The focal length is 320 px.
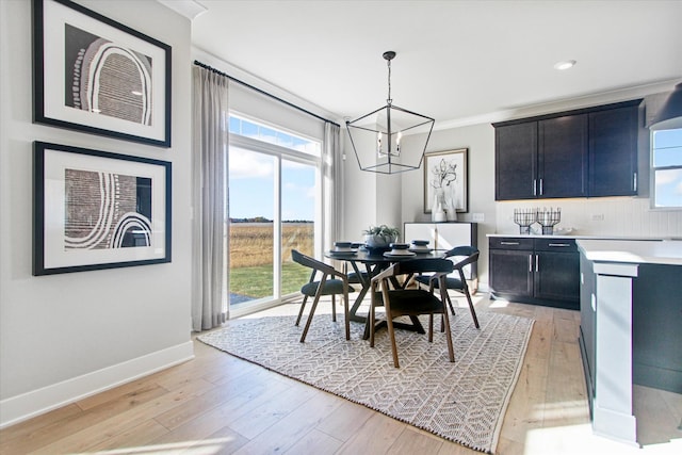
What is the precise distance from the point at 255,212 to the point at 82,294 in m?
2.16

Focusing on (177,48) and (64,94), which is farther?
(177,48)

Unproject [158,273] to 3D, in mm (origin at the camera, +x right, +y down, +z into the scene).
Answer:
(-1363, 342, 2410)

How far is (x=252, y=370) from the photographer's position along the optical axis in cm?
242

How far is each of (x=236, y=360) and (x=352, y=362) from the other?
0.93 meters

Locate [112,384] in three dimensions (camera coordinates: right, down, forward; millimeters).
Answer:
(-1517, 1040, 2145)

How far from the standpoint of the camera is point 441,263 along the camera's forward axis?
2.47 m

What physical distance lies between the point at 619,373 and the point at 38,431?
3.01 meters

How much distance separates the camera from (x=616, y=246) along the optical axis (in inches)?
94.4

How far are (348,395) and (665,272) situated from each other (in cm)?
215

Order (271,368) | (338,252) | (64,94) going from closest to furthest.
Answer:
(64,94), (271,368), (338,252)

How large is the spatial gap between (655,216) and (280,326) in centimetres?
461

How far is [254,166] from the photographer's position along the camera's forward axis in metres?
4.00

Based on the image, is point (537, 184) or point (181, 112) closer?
point (181, 112)

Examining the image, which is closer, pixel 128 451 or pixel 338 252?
pixel 128 451

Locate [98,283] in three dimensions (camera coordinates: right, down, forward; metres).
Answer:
(-1.57, 0.37, 2.10)

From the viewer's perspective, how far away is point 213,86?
328 centimetres

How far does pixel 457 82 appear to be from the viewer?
384cm

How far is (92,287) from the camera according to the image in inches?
81.5

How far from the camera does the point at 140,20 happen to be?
2293 millimetres

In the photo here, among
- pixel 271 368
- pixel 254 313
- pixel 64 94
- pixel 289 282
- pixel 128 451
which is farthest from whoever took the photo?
pixel 289 282

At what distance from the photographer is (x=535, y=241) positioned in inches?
164

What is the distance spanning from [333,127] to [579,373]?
424 centimetres
